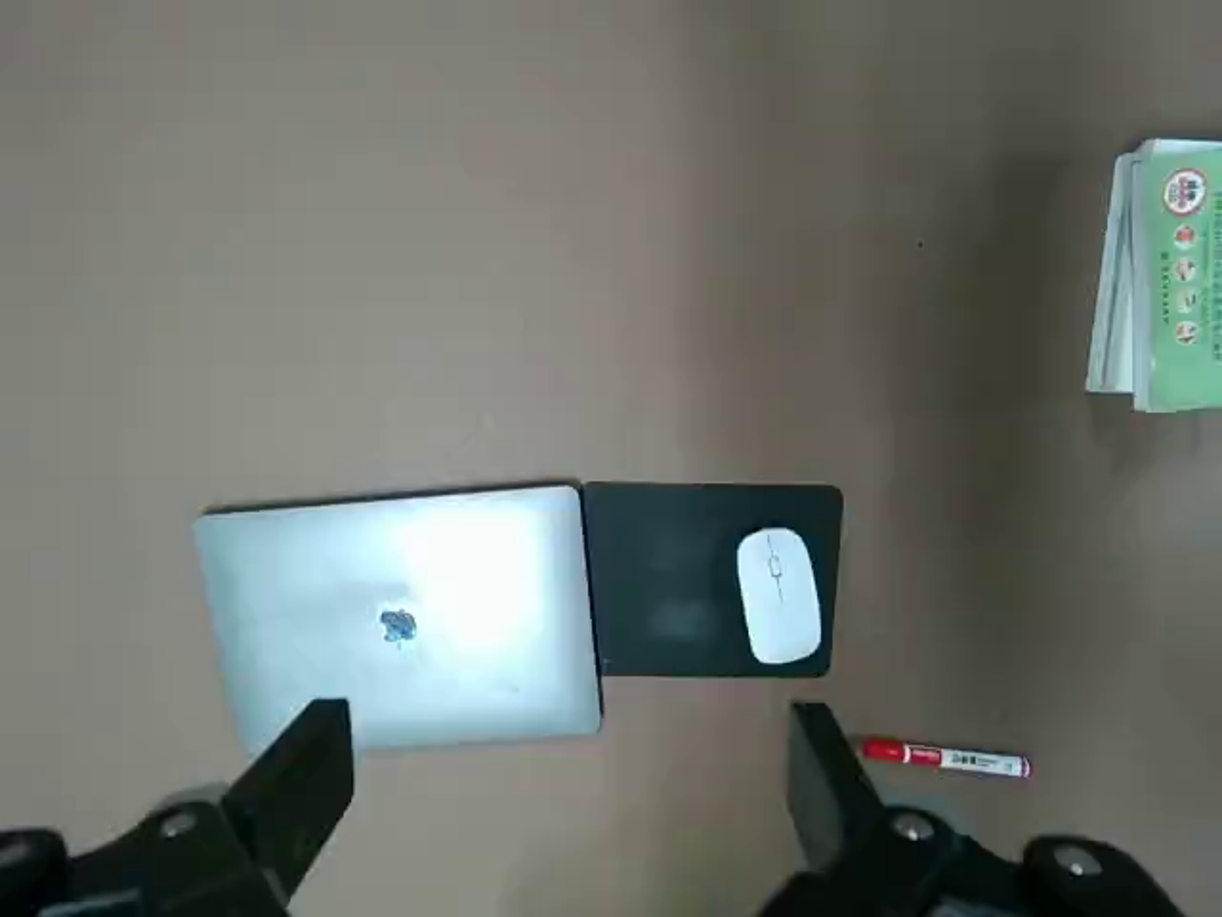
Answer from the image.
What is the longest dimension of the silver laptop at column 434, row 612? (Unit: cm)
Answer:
30.4 centimeters
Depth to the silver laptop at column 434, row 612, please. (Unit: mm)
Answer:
591 millimeters
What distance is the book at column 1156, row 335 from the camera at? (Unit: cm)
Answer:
51.7 centimeters
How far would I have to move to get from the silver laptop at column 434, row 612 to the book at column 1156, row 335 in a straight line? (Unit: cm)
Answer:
57.0 centimeters
